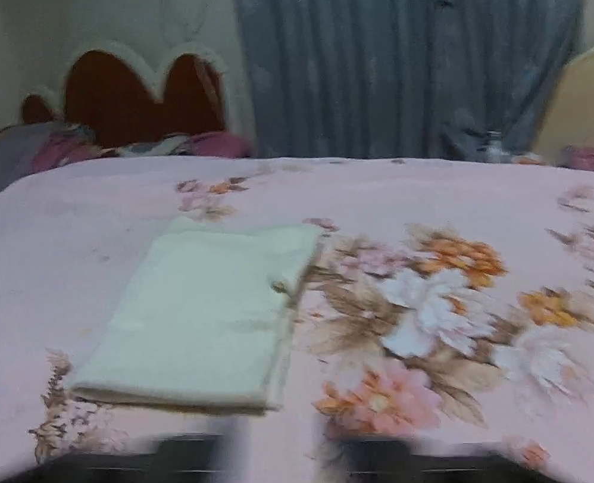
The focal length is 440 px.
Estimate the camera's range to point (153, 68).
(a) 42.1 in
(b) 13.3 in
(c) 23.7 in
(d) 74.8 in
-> d
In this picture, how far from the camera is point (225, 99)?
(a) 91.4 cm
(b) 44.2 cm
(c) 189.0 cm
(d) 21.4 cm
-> c
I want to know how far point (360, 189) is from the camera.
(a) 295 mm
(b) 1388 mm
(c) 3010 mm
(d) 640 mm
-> d
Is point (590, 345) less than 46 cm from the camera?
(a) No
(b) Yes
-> b
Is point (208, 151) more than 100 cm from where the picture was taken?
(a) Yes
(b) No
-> a
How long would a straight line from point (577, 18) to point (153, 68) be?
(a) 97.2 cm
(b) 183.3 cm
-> b
